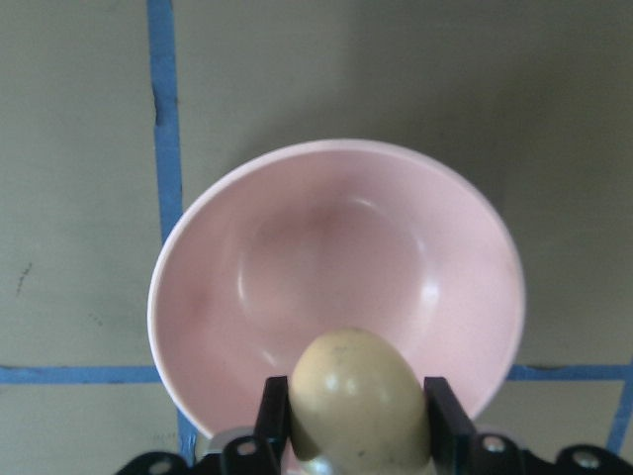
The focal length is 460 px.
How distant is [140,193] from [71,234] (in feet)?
0.12

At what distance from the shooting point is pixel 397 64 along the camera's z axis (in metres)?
0.19

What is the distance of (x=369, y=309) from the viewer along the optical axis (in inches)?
8.63

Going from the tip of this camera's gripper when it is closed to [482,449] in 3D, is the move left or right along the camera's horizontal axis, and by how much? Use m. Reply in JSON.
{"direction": "right", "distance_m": 0.027}

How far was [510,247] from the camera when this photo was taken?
0.16 m

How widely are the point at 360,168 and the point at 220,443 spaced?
0.354ft

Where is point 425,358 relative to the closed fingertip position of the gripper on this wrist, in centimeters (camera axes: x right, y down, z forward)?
(3.5, -0.4, 4.3)

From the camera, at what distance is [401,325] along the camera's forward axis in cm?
21.6

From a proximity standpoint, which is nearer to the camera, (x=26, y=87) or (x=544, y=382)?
(x=26, y=87)

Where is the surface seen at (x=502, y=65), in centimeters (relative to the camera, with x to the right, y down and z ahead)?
(7.7, -7.2, 19.3)

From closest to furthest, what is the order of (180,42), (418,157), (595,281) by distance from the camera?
(418,157) → (180,42) → (595,281)

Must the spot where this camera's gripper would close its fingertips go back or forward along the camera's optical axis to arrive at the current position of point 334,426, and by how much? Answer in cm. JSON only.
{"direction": "back", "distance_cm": 2.7}

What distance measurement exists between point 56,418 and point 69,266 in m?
0.09

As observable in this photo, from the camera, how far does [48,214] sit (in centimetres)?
20.1

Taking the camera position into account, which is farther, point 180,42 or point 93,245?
point 93,245

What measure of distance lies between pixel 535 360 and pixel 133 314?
205mm

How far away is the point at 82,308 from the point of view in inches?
8.51

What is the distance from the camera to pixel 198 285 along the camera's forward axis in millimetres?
192

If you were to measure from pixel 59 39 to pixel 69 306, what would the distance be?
0.386 ft

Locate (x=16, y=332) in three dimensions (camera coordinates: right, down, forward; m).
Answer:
(-0.146, 0.046, 0.219)

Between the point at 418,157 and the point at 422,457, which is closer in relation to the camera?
the point at 422,457

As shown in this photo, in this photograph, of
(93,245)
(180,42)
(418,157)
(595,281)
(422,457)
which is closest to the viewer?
(422,457)

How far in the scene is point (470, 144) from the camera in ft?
0.66

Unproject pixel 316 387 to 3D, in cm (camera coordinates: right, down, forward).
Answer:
(-0.1, 4.6, 13.9)

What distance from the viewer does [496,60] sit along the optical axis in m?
0.19

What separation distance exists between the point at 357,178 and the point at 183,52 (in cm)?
8.6

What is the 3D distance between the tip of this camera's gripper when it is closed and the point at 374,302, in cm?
6.5
